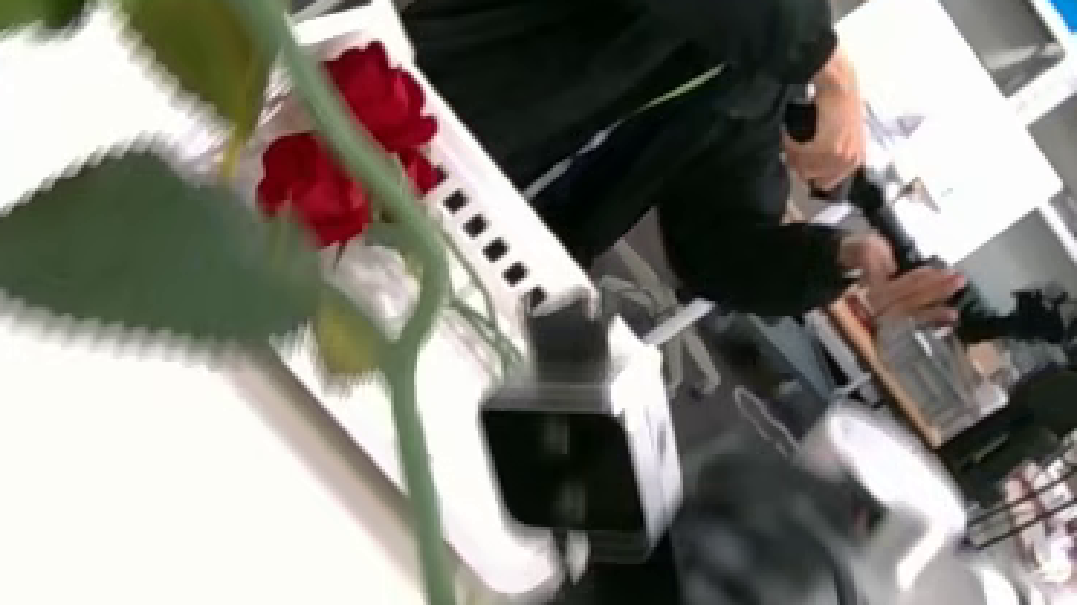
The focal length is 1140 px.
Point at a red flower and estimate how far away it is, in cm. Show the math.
Pixel: (302, 175)
Endpoints: (266, 150), (354, 238)
Size in pixels = √((354 - 266)² + (238 - 150)²) = 124 px
Real size ≈ 9.1 cm
Distance from the camera = focal length · real size / size in pixels = 1140 · 9.1 / 124 = 83.7 cm
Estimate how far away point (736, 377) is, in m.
4.588
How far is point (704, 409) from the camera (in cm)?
397.2
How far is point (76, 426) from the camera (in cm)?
53.9
